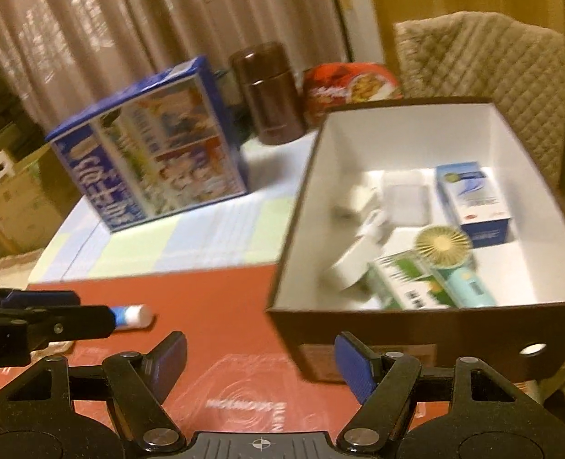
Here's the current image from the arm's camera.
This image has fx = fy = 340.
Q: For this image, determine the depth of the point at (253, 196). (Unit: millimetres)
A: 546 millimetres
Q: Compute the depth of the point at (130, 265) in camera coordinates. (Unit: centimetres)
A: 50 centimetres
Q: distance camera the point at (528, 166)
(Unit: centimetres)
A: 29 centimetres
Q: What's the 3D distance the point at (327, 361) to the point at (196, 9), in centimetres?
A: 157 centimetres
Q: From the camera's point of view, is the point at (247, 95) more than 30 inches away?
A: No
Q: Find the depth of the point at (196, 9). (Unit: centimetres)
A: 129 centimetres
